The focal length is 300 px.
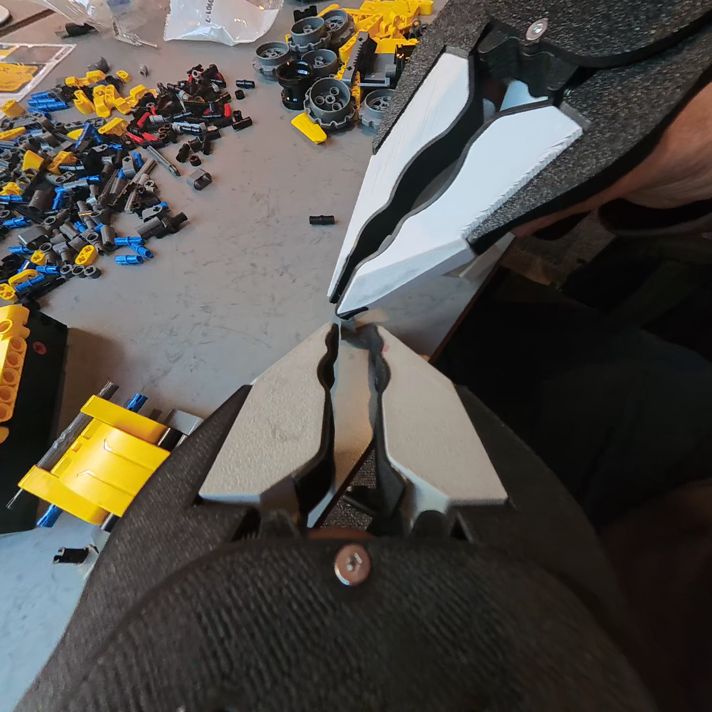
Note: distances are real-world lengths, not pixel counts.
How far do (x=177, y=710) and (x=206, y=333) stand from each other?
154mm

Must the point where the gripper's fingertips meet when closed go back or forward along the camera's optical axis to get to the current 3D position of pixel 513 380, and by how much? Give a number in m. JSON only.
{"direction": "forward", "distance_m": 0.106}

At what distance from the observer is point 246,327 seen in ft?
0.549

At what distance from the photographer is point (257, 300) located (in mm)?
174

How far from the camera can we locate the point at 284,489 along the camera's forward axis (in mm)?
66

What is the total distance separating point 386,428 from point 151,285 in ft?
0.586

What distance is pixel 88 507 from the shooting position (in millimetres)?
112

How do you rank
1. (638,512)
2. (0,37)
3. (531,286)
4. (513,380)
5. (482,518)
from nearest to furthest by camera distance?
(482,518)
(638,512)
(513,380)
(531,286)
(0,37)

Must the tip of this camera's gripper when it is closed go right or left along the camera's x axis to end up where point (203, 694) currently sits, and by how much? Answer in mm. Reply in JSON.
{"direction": "left", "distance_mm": 19}

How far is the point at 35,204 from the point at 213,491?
271mm

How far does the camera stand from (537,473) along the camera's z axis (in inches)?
2.70

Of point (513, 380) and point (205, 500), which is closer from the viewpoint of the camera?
point (205, 500)

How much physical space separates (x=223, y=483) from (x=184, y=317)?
0.136 metres

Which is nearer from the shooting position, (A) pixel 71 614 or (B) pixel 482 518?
(B) pixel 482 518

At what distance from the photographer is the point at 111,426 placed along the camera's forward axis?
0.399ft

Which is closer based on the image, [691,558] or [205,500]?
[205,500]

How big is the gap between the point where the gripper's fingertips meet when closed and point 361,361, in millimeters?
19

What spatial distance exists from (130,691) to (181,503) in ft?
0.094

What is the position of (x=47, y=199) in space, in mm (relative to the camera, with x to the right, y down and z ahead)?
(-218, -111, 211)

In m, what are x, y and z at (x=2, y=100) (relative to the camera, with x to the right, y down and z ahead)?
(-0.325, -0.235, 0.275)

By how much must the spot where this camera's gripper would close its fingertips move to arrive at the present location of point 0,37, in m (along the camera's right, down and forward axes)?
(-0.390, -0.335, 0.176)

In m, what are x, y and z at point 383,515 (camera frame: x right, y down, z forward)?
(0.012, 0.067, 0.126)

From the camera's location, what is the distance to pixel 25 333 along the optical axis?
14.0cm

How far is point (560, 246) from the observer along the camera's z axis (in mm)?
1014

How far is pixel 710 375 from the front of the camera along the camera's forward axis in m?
0.230

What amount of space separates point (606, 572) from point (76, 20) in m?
0.490

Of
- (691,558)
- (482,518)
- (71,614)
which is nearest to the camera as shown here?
(482,518)
